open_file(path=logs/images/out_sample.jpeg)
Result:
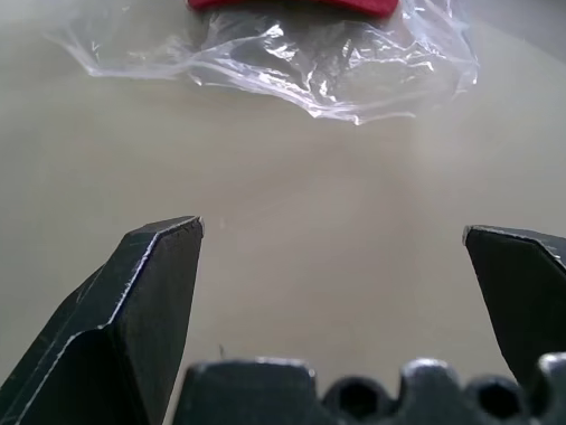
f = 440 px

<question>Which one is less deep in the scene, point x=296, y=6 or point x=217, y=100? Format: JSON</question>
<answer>{"estimate": "point x=217, y=100"}</answer>
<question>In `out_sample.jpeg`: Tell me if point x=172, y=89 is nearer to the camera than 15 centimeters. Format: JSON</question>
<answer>{"estimate": false}</answer>
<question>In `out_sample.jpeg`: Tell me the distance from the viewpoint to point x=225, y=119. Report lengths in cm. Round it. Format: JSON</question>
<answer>{"estimate_cm": 22}</answer>
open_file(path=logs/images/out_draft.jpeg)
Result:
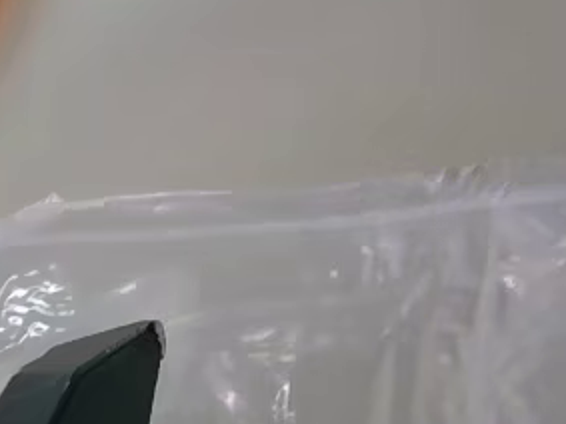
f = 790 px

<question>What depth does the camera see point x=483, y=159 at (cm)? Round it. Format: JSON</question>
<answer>{"estimate_cm": 15}</answer>
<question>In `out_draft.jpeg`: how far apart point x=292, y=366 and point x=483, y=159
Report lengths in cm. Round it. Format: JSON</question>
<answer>{"estimate_cm": 5}</answer>
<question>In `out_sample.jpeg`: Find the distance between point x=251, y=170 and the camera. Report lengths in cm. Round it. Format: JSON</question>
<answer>{"estimate_cm": 20}</answer>
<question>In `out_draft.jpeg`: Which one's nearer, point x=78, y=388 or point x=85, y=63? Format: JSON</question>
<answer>{"estimate": "point x=78, y=388"}</answer>
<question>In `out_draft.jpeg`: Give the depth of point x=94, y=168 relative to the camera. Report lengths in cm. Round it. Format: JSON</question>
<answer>{"estimate_cm": 21}</answer>
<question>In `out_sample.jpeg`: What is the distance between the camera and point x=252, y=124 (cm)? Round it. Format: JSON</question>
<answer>{"estimate_cm": 22}</answer>
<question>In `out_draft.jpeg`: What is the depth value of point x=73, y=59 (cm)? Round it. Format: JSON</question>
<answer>{"estimate_cm": 26}</answer>
